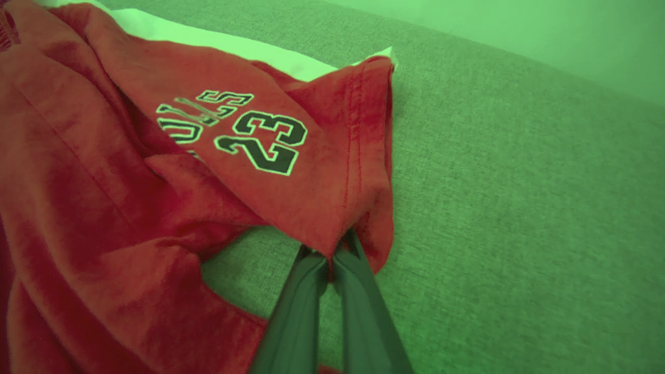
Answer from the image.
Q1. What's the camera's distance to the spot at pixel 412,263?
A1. 4.5 in

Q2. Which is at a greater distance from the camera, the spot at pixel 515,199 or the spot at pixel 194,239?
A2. the spot at pixel 515,199

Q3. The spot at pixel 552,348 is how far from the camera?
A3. 4.0 in

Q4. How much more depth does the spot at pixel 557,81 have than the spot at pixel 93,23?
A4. 1.5 in

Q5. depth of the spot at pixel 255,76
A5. 5.6 in

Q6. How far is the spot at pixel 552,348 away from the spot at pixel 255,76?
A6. 7.5 in

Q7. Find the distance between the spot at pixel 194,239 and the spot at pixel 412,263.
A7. 3.7 in

